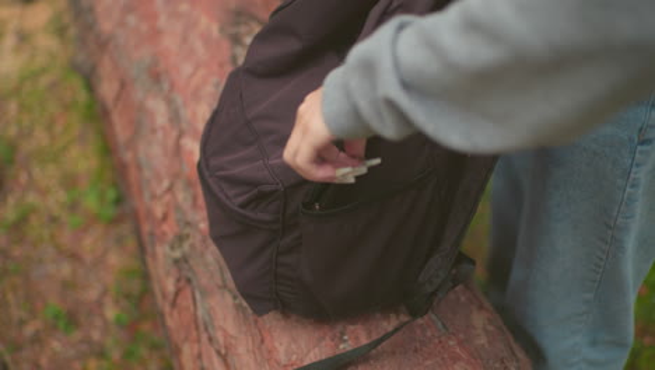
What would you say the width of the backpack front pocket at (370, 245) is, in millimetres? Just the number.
182
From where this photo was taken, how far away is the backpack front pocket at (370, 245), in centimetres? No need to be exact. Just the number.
108
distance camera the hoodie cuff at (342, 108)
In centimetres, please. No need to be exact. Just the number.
85
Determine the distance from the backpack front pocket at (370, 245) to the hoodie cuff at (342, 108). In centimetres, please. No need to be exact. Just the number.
29
